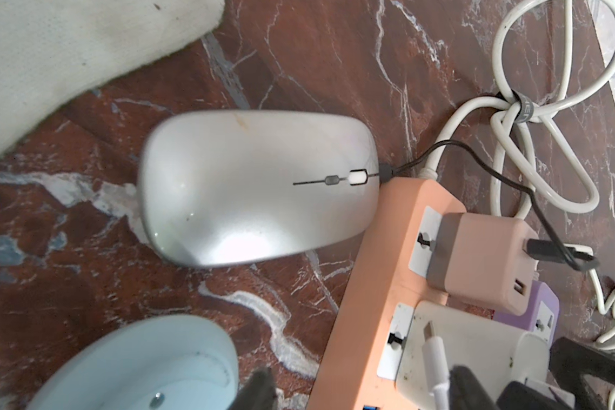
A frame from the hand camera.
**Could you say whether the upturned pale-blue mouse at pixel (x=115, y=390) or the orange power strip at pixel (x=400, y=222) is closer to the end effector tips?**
The upturned pale-blue mouse

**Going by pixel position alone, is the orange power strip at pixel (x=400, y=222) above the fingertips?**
Yes

